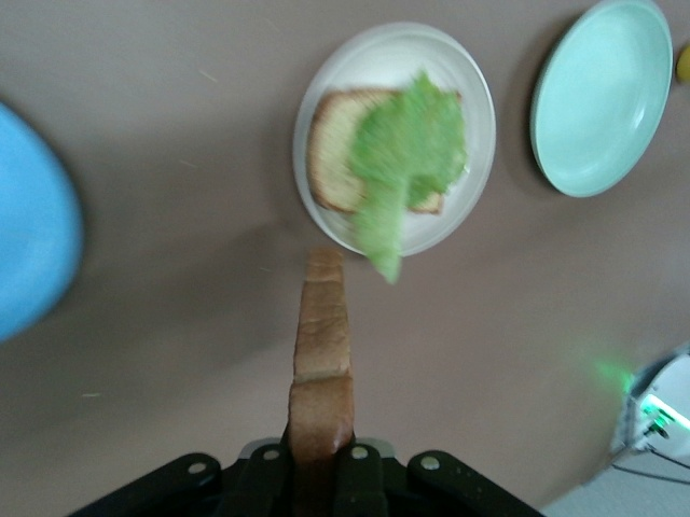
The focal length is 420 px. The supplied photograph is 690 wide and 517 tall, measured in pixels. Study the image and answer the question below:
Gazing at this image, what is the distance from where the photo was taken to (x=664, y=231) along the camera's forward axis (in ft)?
2.094

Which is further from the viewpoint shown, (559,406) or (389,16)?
(559,406)

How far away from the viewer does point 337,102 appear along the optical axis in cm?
33.8

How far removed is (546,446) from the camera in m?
0.748

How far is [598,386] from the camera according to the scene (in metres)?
0.744

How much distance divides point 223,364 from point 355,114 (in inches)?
10.38

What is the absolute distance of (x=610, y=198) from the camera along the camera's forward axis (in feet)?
1.822

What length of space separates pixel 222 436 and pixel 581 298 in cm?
52.7

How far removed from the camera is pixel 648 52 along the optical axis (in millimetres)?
455

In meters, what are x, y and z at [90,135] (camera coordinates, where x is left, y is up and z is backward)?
(0.182, 0.090, -0.291)

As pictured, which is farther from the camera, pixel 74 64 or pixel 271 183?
pixel 271 183

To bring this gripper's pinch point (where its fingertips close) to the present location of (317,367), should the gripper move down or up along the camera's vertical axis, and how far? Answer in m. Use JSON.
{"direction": "up", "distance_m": 0.030}

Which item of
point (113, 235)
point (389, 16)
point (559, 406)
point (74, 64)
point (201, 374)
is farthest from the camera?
point (559, 406)

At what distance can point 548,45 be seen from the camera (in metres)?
0.422

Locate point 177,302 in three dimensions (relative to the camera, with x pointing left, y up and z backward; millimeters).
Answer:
(150, -34, -364)

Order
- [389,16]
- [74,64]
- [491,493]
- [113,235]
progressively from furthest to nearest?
[389,16], [113,235], [74,64], [491,493]

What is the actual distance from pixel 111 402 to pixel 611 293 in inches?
26.88

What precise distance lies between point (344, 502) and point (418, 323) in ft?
1.368

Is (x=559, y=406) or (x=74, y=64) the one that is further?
(x=559, y=406)

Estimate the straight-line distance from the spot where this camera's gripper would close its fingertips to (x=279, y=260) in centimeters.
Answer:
24.1

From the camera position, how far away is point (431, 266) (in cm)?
47.1

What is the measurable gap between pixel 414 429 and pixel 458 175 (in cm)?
35.4

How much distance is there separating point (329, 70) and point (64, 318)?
0.291m

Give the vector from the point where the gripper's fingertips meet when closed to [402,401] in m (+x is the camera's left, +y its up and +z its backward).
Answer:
(-0.080, -0.116, -0.374)

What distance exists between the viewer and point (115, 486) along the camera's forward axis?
40.8cm

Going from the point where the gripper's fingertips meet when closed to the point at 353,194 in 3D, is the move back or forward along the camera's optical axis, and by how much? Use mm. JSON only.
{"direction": "forward", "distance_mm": 206}

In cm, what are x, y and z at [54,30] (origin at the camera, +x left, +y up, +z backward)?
(18.7, 14.8, -26.3)
